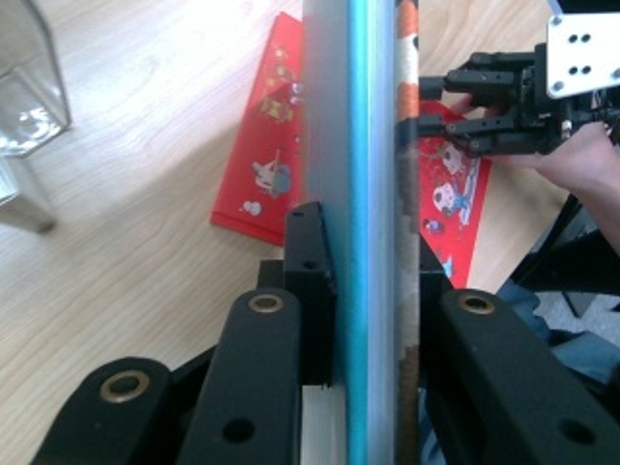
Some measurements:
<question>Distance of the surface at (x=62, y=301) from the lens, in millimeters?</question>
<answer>About 264 millimetres.</answer>
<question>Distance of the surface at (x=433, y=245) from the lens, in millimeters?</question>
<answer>About 383 millimetres.</answer>
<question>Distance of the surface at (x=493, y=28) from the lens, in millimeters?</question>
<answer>About 445 millimetres.</answer>
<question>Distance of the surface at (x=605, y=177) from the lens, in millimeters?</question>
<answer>About 343 millimetres.</answer>
